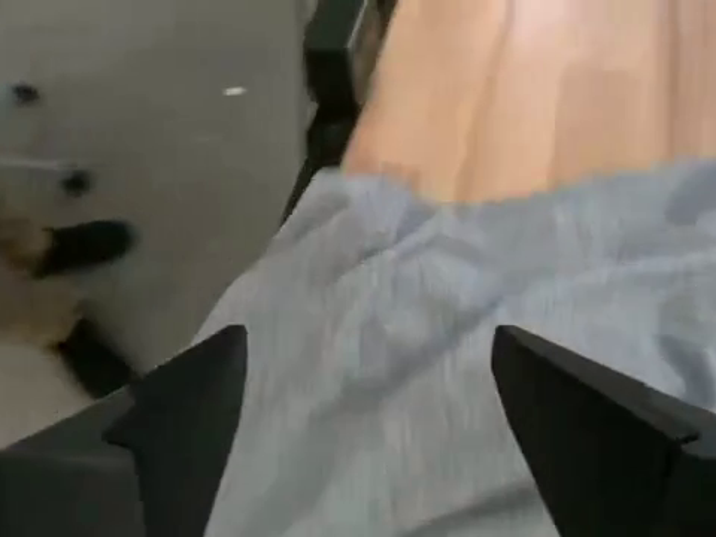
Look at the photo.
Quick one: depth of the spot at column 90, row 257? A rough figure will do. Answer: Roughly 110 cm.
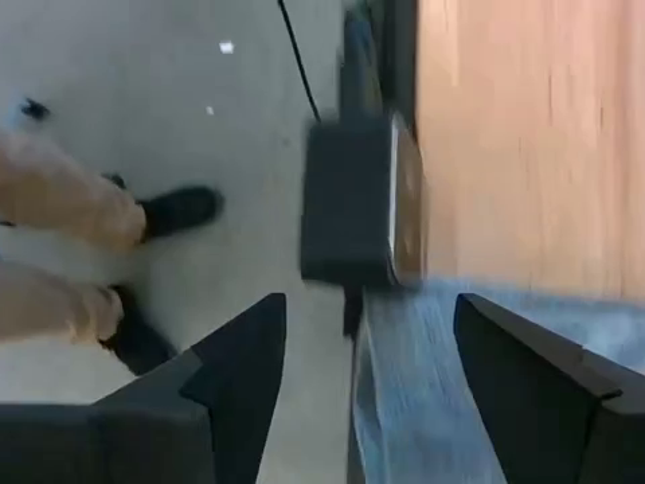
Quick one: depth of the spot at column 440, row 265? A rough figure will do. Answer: Roughly 15 cm.
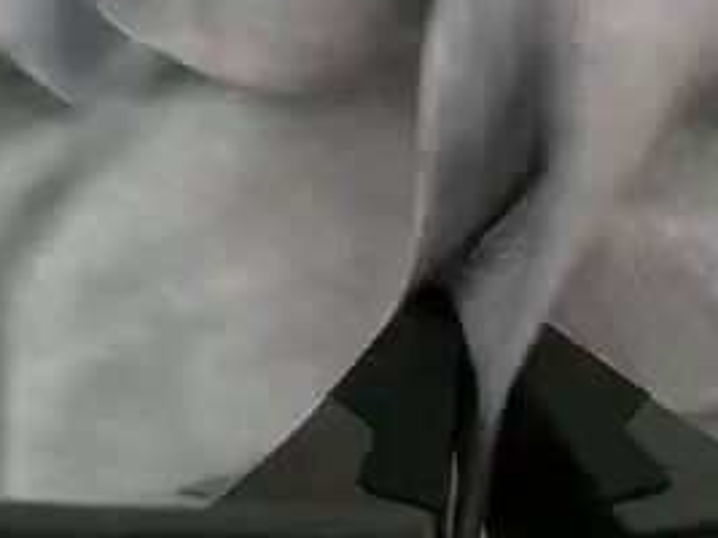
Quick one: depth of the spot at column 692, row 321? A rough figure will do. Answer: Roughly 11 cm.
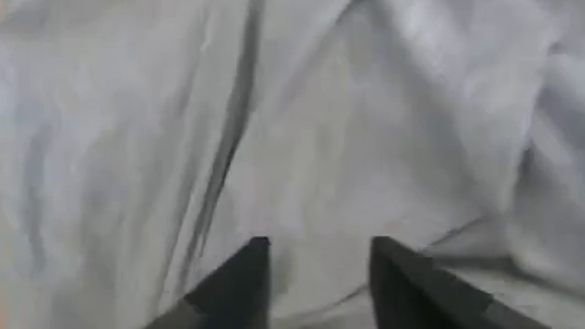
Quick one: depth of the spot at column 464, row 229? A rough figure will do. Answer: Roughly 20 cm.
